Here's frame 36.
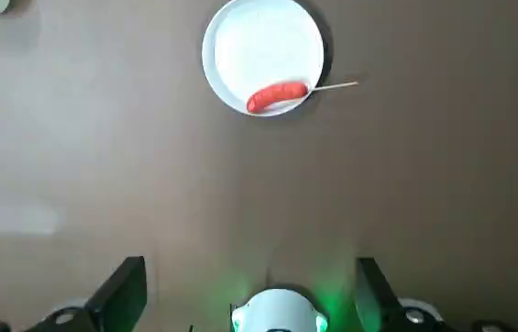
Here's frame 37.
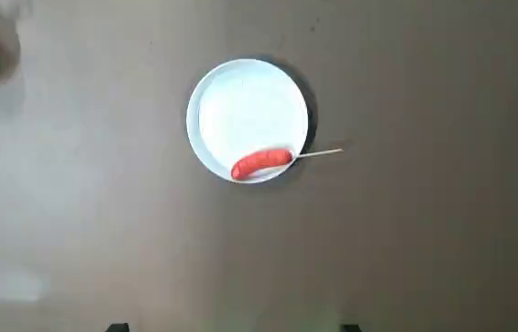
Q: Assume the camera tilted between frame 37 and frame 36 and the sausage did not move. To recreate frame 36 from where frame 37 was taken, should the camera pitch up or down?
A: down
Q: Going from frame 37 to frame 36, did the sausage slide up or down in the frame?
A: up
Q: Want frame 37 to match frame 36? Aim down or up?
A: down
